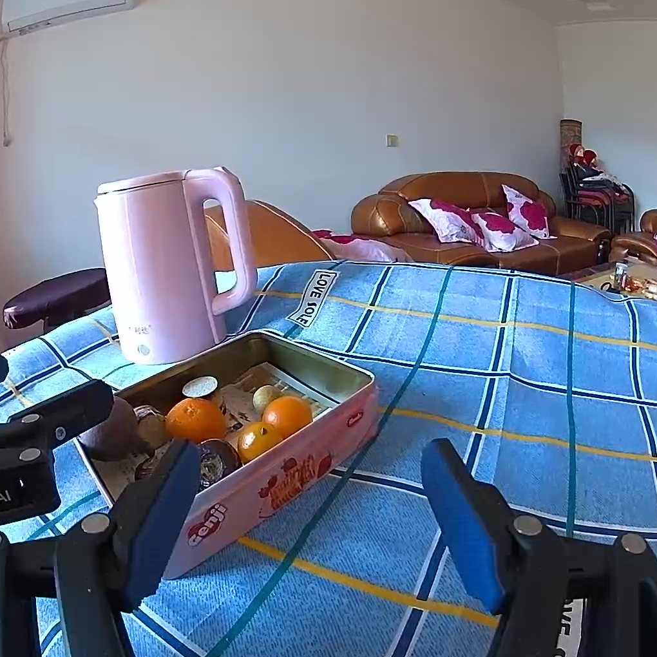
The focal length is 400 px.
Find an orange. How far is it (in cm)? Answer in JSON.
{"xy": [198, 420], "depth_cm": 27.6}
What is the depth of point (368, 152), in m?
2.51
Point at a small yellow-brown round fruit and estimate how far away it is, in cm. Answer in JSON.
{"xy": [259, 438], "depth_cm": 25.5}
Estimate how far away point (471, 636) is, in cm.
13.7
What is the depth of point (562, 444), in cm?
24.9
